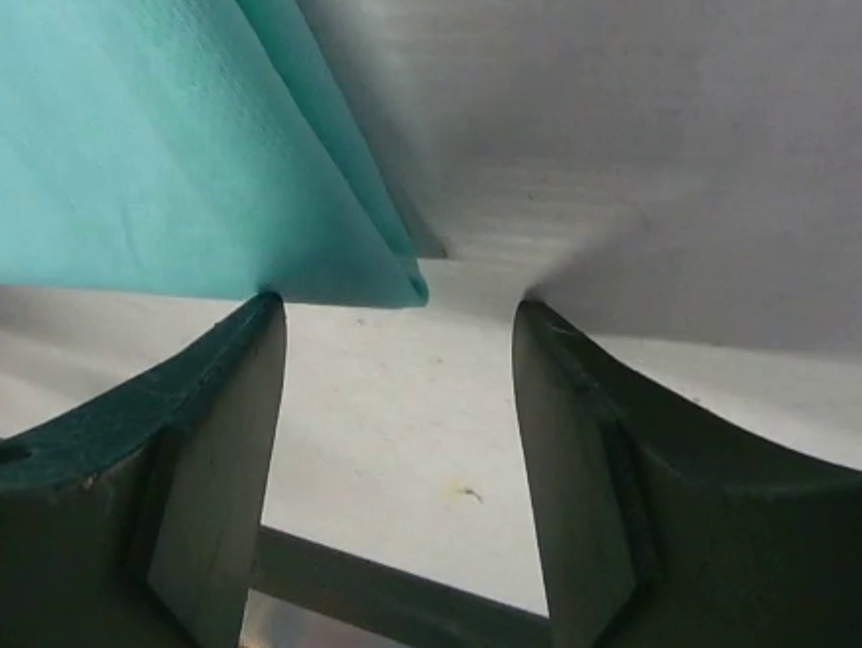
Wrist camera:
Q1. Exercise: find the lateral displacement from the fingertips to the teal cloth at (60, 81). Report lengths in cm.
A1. 5.7 cm to the left

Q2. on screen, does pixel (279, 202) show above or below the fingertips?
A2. above

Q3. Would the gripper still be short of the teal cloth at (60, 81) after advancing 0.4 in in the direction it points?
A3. yes

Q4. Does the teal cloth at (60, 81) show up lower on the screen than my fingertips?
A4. no

